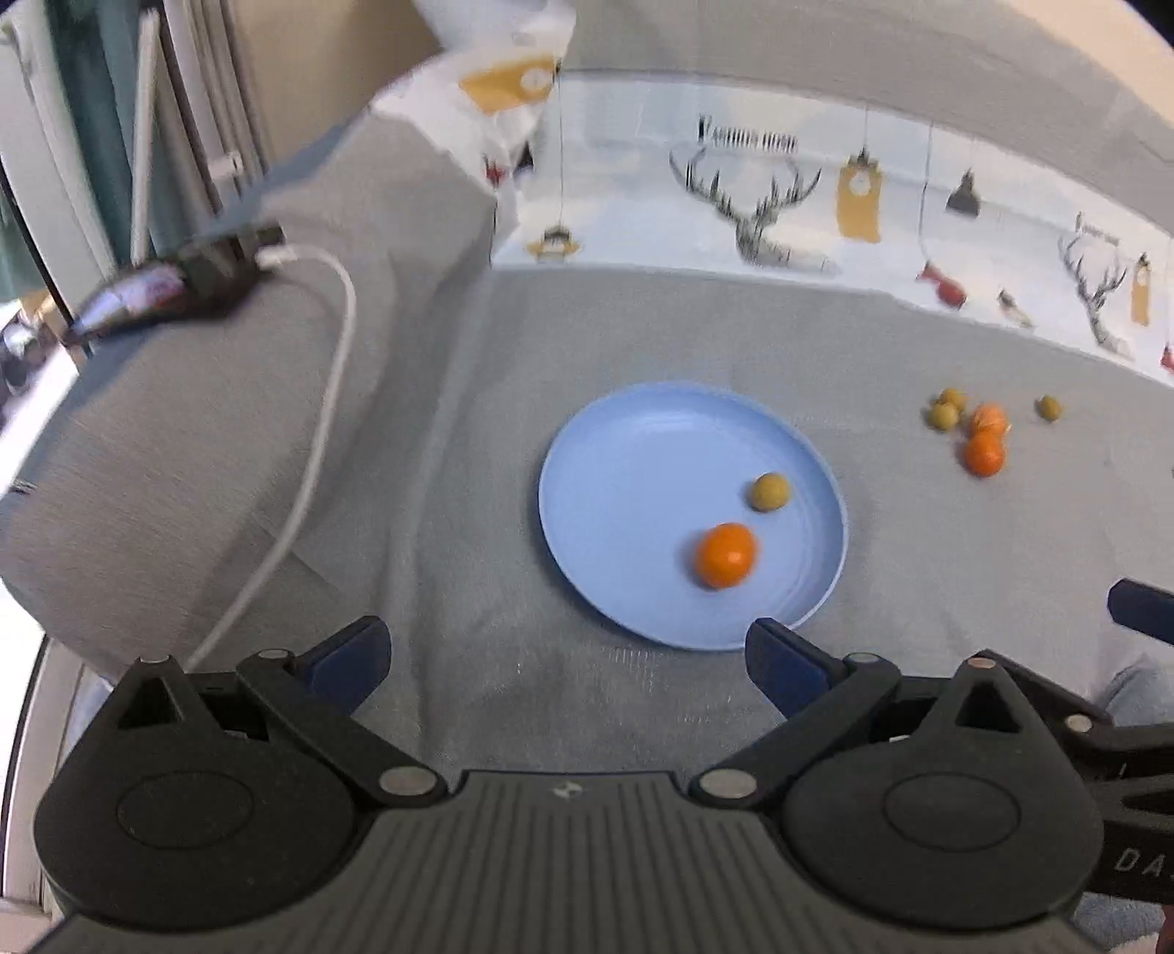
how wide is the orange fruit located at <727, 551>, more than 2 cm? Return a boolean. true
Report the point-to-point distance between the blue plate located at <654, 465> and the small greenish-brown fruit located at <772, 492>. 7.9 cm
